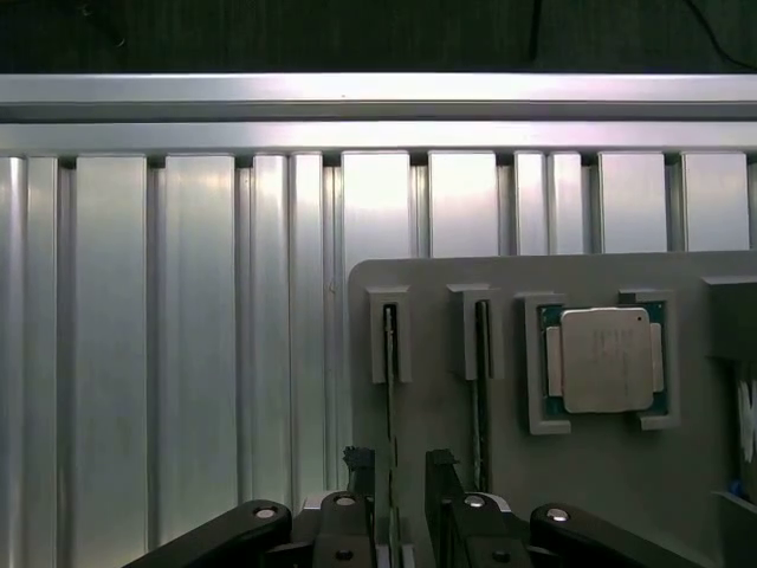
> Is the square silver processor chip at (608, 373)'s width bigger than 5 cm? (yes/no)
no
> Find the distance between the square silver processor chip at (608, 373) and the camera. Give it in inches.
7.5 in
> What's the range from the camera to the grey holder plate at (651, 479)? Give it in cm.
20.3 cm
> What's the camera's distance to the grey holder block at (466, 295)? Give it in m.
0.182 m
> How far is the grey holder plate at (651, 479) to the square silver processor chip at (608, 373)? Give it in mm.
57 mm
